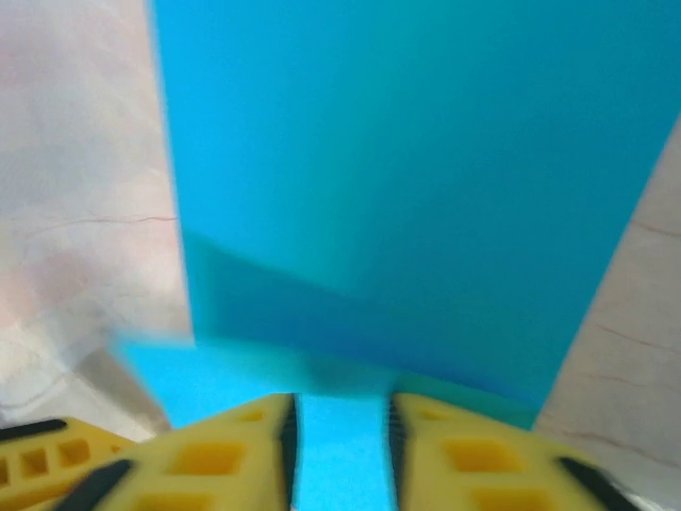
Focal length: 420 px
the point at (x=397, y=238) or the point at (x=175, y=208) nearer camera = the point at (x=397, y=238)
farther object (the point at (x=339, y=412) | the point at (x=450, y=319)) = the point at (x=339, y=412)
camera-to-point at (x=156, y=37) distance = 0.09 meters
